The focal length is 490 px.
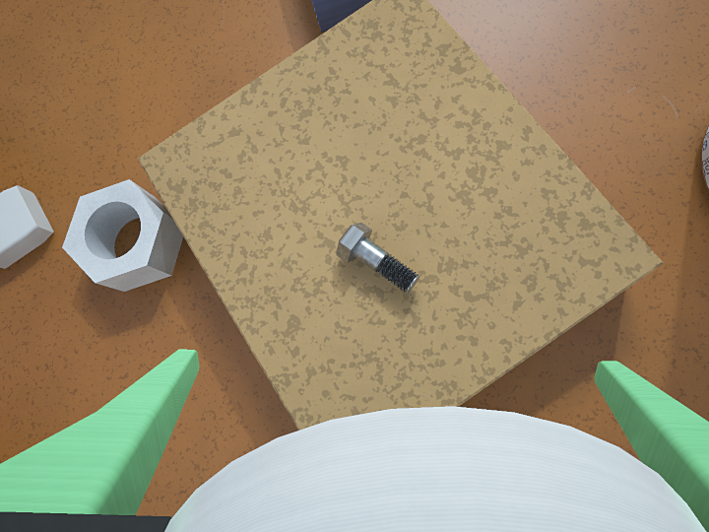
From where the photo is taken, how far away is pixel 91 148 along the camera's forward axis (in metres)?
0.233

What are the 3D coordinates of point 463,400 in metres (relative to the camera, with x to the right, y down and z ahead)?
(0.035, 0.043, 0.158)

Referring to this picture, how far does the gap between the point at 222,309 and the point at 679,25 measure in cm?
22.9

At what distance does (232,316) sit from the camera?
17.4 centimetres

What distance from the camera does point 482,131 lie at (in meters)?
0.178

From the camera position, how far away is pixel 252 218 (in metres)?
0.181

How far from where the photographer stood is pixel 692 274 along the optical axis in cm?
18.6

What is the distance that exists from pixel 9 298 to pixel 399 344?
0.179m

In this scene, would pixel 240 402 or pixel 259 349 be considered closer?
pixel 259 349

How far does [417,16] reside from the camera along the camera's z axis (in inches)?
7.54

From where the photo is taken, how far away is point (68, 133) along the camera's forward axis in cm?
23.6

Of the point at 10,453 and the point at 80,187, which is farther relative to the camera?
the point at 80,187

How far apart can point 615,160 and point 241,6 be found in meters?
0.186

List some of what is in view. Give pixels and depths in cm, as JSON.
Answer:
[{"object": "nut", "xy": [103, 231], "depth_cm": 21.2}, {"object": "plug", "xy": [21, 225], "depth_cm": 21.4}, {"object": "bolt", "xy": [374, 256], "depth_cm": 16.2}, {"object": "box", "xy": [424, 197], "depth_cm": 17.5}]

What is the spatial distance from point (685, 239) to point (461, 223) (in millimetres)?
92

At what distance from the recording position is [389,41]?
0.191 m

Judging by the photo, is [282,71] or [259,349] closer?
[259,349]

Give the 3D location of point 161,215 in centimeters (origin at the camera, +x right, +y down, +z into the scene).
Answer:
(-7.7, -2.0, 19.7)
